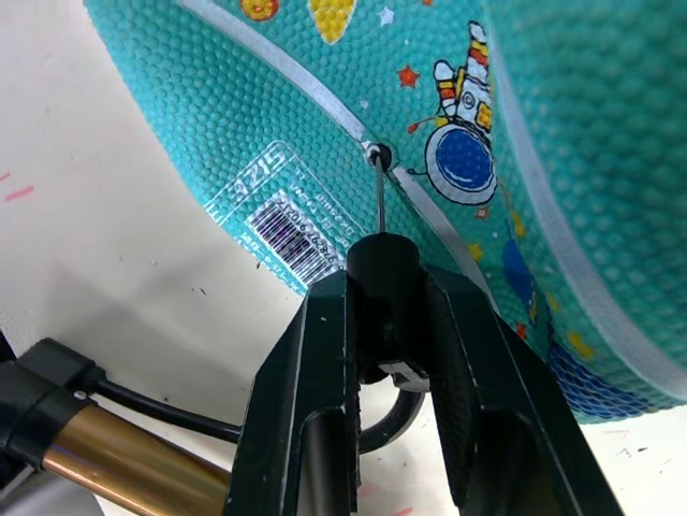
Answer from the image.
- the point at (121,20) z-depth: 3.8 in
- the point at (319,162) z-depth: 4.5 in
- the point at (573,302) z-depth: 2.7 in
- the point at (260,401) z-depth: 2.5 in
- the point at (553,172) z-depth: 2.4 in
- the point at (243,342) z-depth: 7.8 in
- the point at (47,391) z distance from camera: 6.9 in
